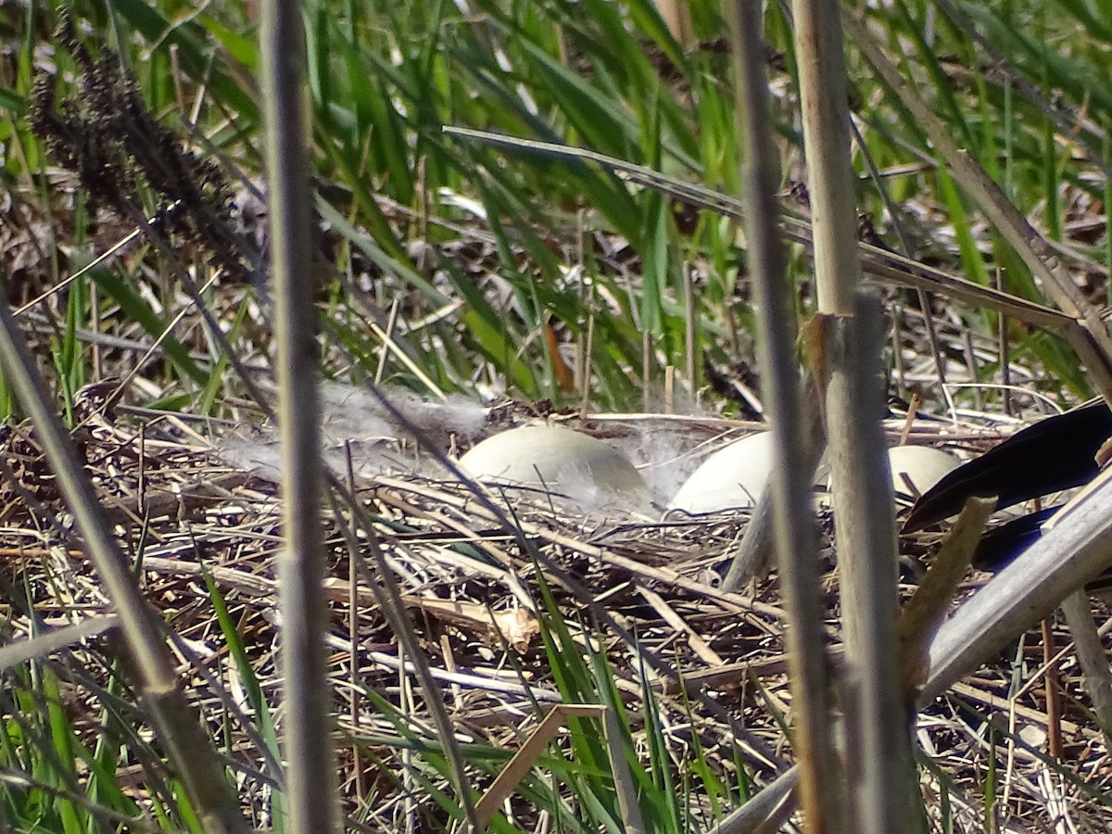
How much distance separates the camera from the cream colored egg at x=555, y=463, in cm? 94.6 cm
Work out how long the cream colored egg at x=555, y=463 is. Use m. 0.081 m
